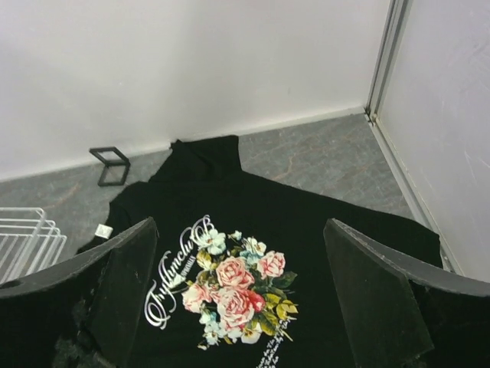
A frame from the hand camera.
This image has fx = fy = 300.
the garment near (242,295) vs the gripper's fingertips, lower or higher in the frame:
lower
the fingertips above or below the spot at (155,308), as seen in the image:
above
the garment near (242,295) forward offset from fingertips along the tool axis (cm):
12.2
